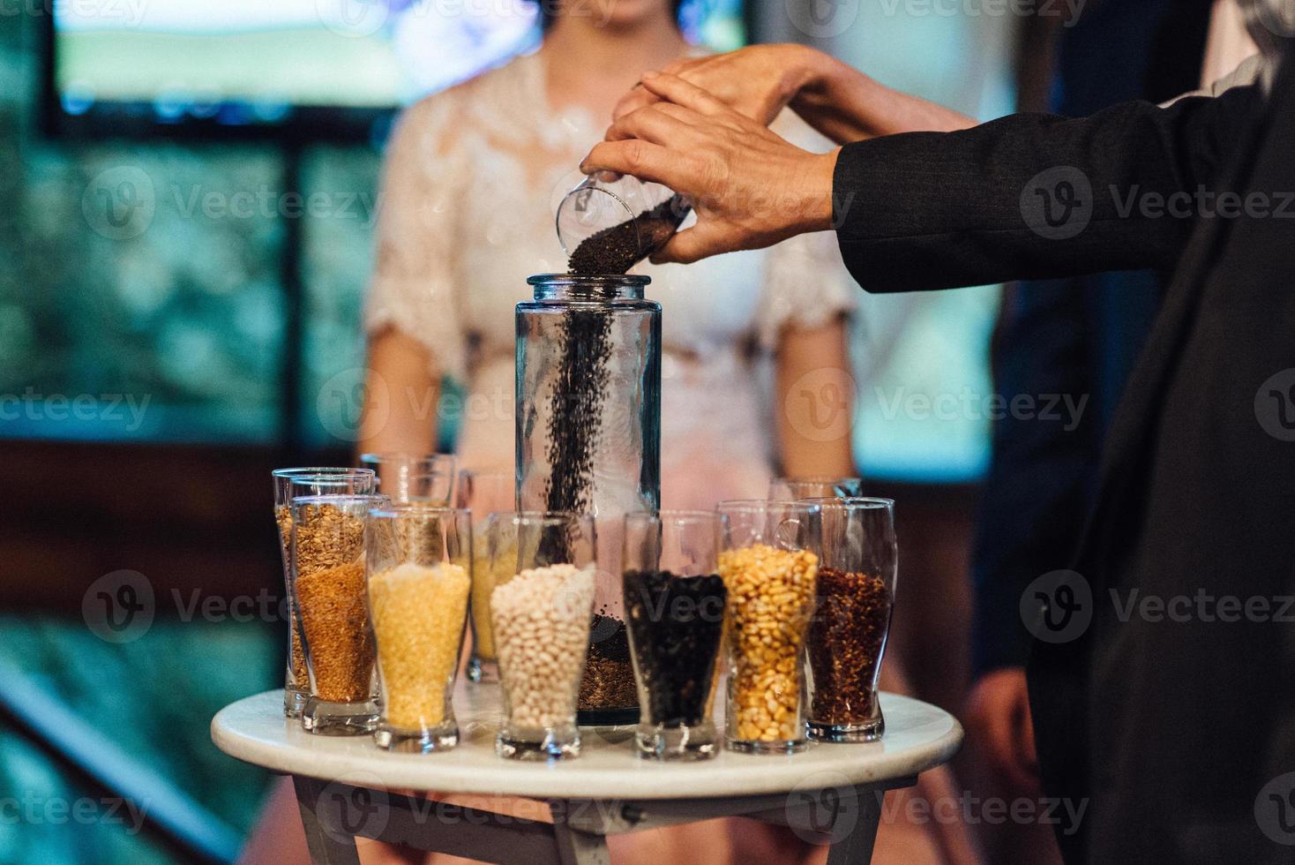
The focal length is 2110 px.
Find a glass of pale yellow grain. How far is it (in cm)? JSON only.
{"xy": [417, 620], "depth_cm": 129.6}
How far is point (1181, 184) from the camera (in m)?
1.315
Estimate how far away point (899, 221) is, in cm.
138.0
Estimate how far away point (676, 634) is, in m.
1.272
